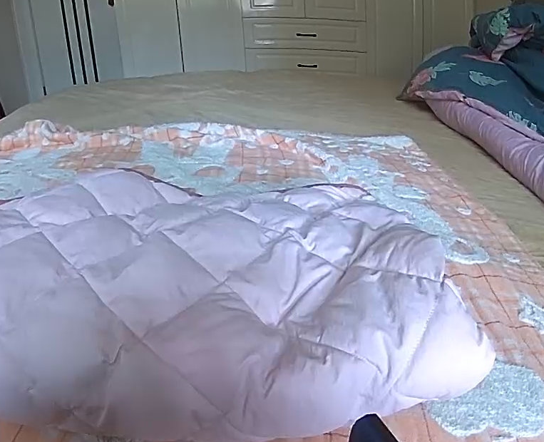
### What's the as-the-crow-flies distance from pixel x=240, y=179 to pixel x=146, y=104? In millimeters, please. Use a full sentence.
From pixel x=240, y=179 to pixel x=146, y=104 it is 714 millimeters.

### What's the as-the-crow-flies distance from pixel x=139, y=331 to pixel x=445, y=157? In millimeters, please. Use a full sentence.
From pixel x=139, y=331 to pixel x=445, y=157 it is 833 millimeters.

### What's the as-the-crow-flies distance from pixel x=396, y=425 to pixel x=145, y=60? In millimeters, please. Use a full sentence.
From pixel x=396, y=425 to pixel x=145, y=60 it is 2852 millimeters.

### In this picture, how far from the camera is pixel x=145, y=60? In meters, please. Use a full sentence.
Relative to the camera, pixel x=145, y=60 sits at a depth of 2.699 meters.

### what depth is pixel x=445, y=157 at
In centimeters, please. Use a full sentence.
The depth of pixel x=445, y=157 is 90.1 centimeters.

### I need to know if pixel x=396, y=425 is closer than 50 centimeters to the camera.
yes

